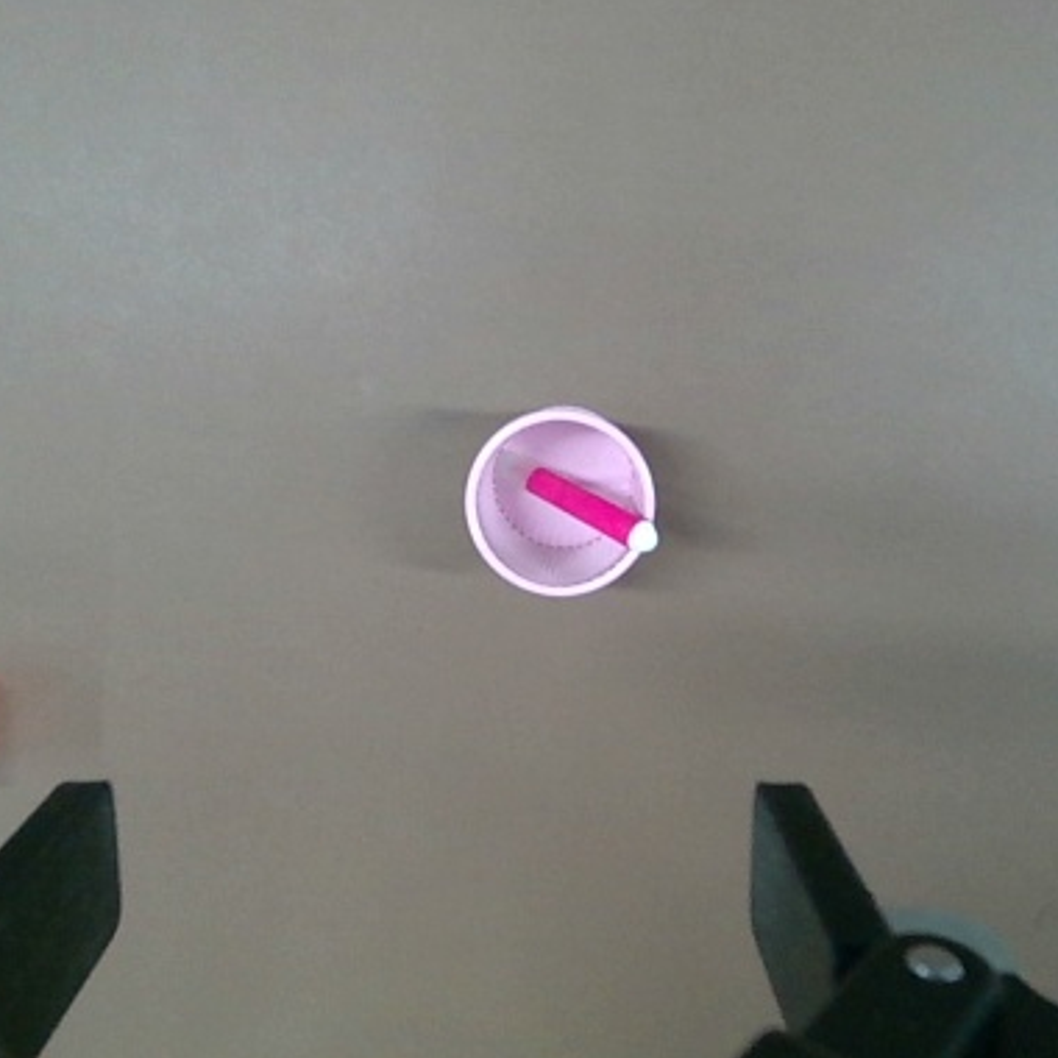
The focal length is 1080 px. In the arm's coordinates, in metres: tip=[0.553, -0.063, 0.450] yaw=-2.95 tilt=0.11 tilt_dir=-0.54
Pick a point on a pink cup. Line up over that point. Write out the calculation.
Pink cup: pixel (547, 552)
Where the gripper would land: (550, 544)
Error right in the image ≈ -0.002 m
Error up in the image ≈ -0.004 m
Image right, in the arm's axes = (cos(yaw), sin(yaw)) = (cos(-2.95), sin(-2.95)) = (-0.982, -0.190)
Image up, in the arm's axes = (-sin(yaw), cos(yaw)) = (0.190, -0.982)
Move = error right · image right + error up · image up = -0.002 · (-0.982, -0.190) + (-0.004) · (0.190, -0.982) = (0.001, 0.004) m
Target = tip + move = (0.553, -0.063) + (0.001, 0.004) = (0.554, -0.059) m
Length of the move = √(0.001² + 0.004²) = 0.004 m
Already lined up (within 0.02 m)? 0.004 < 0.02, so yes
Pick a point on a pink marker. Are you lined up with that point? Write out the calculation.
Pink marker: pixel (586, 505)
Where the gripper would land: (550, 544)
Error right in the image ≈ 0.021 m
Error up in the image ≈ 0.026 m
Image right, in the arm's axes = (cos(yaw), sin(yaw)) = (cos(-2.95), sin(-2.95)) = (-0.982, -0.190)
Image up, in the arm's axes = (-sin(yaw), cos(yaw)) = (0.190, -0.982)
Move = error right · image right + error up · image up = 0.021 · (-0.982, -0.190) + 0.026 · (0.190, -0.982) = (-0.016, -0.030) m
Target = tip + move = (0.553, -0.063) + (-0.016, -0.030) = (0.537, -0.093) m
Length of the move = √((-0.016)² + (-0.030)²) = 0.034 m
Lined up (within 0.02 m)? 0.034 ≥ 0.02, so no
